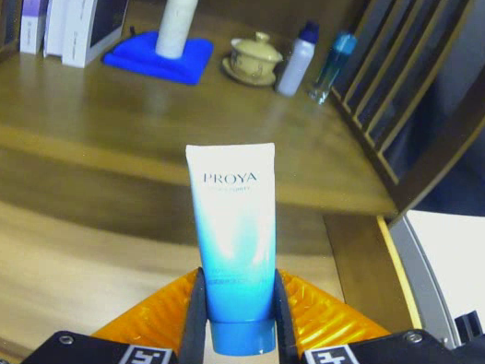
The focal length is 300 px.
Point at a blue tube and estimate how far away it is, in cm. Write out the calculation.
Pixel: (234, 235)
Edges: (199, 251), (276, 249)
Size in the image = sqrt((276 - 199)^2 + (251 - 249)^2) = 77 px
True size ≈ 3.4 cm
Distance = focal length * true size / size in the image = 300 * 3.4 / 77 = 13.2 cm
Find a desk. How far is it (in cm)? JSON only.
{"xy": [121, 122], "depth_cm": 29.2}
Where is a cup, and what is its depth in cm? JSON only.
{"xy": [254, 59], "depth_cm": 41.0}
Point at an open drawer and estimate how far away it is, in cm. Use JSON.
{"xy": [28, 263], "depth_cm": 23.7}
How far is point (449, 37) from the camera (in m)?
0.264
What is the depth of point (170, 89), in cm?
37.1
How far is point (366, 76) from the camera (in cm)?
43.5
